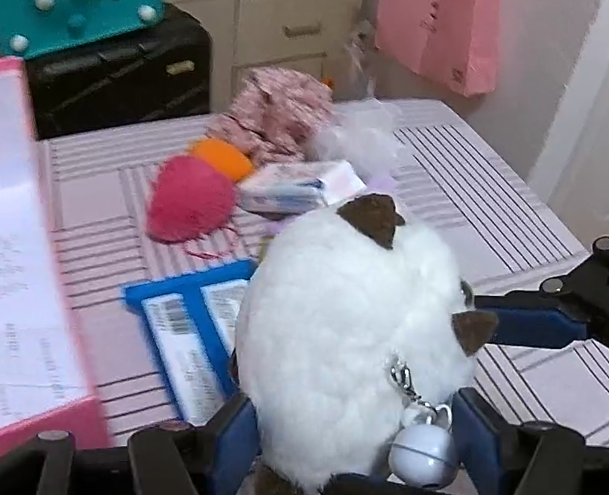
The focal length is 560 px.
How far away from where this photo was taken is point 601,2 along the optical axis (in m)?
0.713

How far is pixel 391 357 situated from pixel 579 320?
70mm

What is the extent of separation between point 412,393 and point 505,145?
0.946 m

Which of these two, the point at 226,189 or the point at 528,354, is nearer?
the point at 528,354

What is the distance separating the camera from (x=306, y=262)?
148mm

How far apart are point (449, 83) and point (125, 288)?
826 millimetres

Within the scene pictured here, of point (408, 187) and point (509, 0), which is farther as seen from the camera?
point (509, 0)

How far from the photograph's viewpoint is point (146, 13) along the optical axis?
33.87 inches

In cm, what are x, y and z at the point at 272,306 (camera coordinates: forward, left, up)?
(14.7, 0.9, -1.6)

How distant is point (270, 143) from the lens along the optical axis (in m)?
0.423

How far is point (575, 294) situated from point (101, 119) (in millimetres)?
895

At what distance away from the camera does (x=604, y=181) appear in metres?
1.051

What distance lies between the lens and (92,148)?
1.436ft

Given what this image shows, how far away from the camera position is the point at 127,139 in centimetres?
45.4

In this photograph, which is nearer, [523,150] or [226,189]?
[226,189]

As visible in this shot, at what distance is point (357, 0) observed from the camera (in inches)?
50.28

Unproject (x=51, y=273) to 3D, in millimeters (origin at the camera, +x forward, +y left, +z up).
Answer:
(333, 164, -15)
